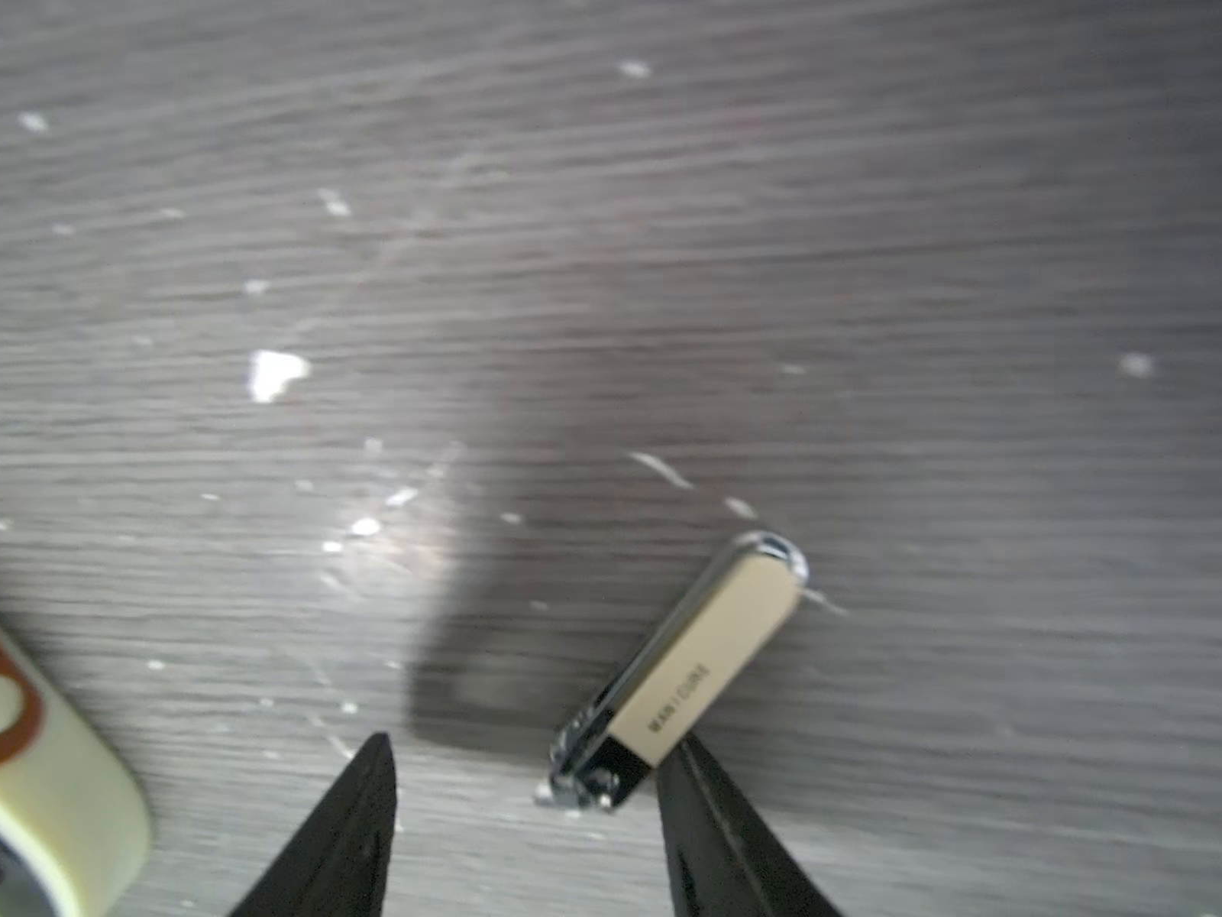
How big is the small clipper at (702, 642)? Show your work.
Physical size ~ 6.3 cm
Edge pixels: (558, 805), (792, 543)
Apparent size = sqrt((792 - 558)**2 + (805 - 543)**2) = 351 px
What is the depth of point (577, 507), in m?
0.084
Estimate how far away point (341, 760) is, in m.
0.109
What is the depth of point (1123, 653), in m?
0.077
